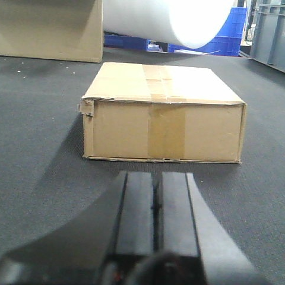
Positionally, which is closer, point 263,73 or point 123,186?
point 123,186

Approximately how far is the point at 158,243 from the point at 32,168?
13.31 inches

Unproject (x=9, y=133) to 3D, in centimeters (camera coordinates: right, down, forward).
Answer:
(-21.0, -1.5, 47.0)

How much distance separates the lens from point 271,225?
317 mm

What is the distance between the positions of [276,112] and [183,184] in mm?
637

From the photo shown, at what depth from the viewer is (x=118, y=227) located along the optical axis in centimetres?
8.0

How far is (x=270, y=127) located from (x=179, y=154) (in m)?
0.256

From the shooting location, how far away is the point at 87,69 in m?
0.887

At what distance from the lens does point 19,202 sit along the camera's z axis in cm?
32.3

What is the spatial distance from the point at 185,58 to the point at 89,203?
3.237ft

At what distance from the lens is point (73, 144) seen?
0.452 m

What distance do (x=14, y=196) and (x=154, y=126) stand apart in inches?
7.57

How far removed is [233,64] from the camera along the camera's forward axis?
1125mm

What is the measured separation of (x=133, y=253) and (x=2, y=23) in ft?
3.371

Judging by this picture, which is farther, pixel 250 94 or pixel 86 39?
pixel 86 39

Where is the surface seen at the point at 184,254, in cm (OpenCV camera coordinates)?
(1.0, 2.7, 7.1)

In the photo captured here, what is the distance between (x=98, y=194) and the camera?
324 mm

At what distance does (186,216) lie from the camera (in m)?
0.087

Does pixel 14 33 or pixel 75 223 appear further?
pixel 14 33

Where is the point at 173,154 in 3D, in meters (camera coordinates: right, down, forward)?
(0.045, 0.017, 0.422)

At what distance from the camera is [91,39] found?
96.4cm

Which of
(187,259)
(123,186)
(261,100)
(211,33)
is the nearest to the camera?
(187,259)

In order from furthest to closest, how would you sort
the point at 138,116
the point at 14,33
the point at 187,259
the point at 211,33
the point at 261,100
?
the point at 211,33, the point at 14,33, the point at 261,100, the point at 138,116, the point at 187,259
